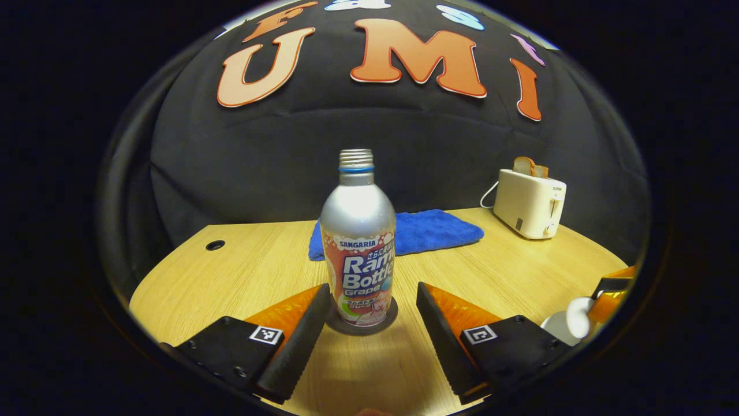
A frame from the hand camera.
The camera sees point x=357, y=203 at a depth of 12.1 centimeters.
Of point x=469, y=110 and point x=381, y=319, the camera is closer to point x=381, y=319.
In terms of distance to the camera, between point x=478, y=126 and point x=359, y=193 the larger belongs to point x=478, y=126.
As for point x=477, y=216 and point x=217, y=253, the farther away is point x=477, y=216.
